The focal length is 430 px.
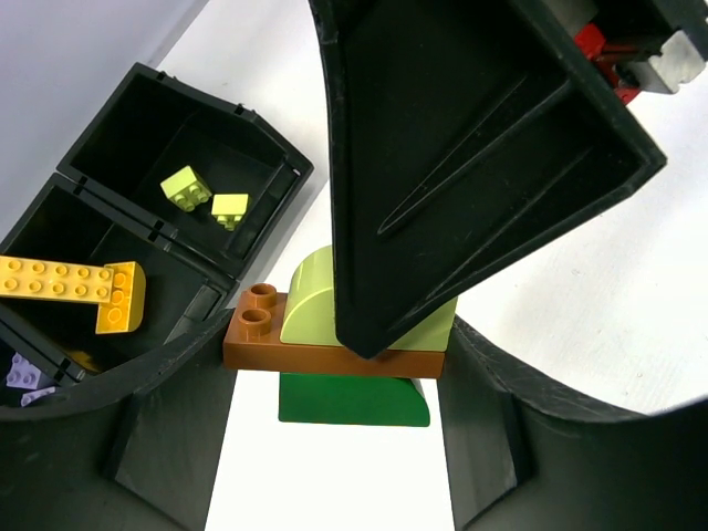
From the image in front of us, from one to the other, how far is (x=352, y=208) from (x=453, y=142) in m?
0.02

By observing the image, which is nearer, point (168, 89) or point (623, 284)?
point (623, 284)

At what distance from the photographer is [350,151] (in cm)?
8.2

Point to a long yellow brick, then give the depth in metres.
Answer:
(66,290), 0.359 metres

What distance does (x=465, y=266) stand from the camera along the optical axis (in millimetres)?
98

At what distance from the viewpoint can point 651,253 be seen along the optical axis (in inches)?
13.11

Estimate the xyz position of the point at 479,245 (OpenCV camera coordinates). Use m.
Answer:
(0.029, -0.006, 0.096)

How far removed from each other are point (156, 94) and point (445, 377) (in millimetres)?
390

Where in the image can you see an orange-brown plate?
[332,352]

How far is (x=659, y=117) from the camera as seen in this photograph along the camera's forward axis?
1.180 feet

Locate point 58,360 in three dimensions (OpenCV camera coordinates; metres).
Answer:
(-0.213, 0.064, 0.312)

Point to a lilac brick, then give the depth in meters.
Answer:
[22,376], 0.382 meters

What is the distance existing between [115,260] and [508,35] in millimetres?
430

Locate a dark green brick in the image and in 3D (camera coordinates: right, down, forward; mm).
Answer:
(352, 401), at (1, 38, 128)

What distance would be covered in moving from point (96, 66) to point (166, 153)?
12.6 centimetres

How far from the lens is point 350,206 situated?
8.9 centimetres

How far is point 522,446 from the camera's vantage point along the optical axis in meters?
0.07

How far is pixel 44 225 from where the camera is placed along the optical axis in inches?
14.57

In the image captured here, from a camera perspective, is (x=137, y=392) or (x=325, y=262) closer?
(x=137, y=392)

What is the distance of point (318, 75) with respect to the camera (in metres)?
0.44
